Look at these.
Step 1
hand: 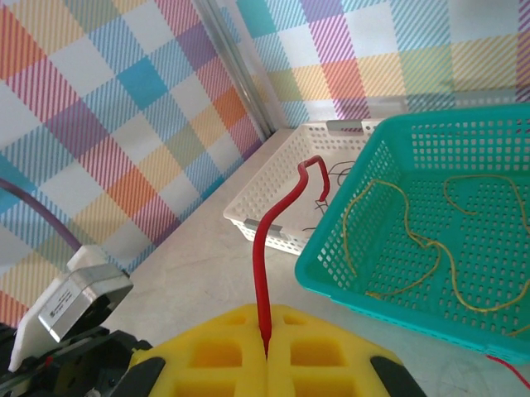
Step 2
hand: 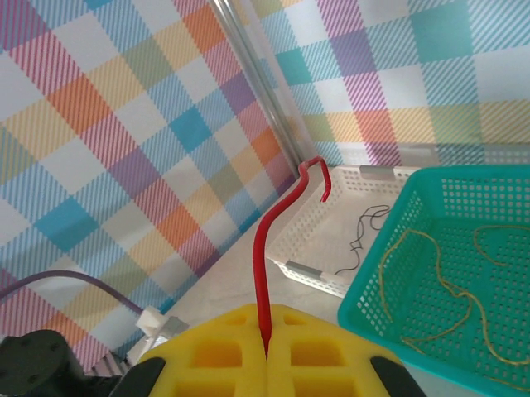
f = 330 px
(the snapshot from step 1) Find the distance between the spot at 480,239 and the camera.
425 millimeters.

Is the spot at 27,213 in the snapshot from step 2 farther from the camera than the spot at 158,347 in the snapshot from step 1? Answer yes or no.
Yes.

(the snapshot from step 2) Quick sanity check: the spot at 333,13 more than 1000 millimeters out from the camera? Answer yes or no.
No.

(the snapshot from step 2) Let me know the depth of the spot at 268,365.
64 millimeters.

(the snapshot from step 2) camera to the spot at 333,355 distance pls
71 millimeters.

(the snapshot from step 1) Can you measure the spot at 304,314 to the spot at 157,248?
719 millimeters.

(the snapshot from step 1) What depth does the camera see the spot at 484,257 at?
405 millimeters.

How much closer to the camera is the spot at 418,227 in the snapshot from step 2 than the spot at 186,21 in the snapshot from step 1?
192 millimeters.

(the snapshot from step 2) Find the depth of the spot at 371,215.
705 millimeters.

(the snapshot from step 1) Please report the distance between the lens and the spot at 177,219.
843 millimeters.

